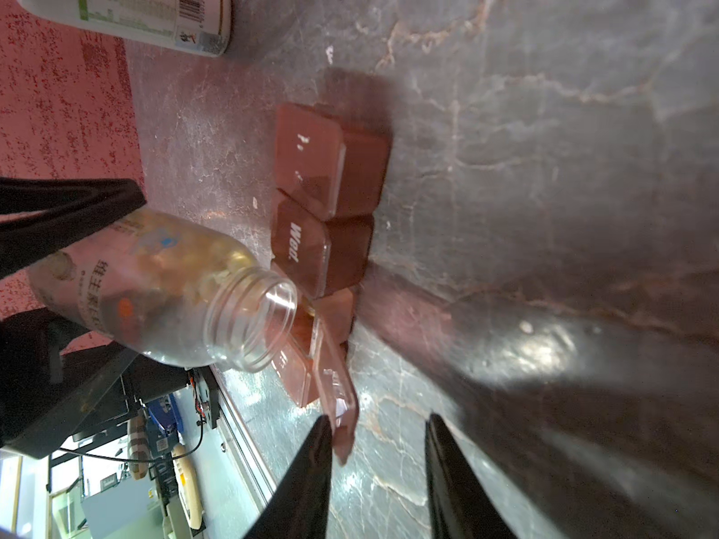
Input: Distance of the surface at x=127, y=296 from the lens? Answer in mm. Tell me briefly.
Output: 105 mm or so.
Input: How far back from the lens is the open lid? Answer in mm. Tell me briefly.
Output: 109 mm, roughly.
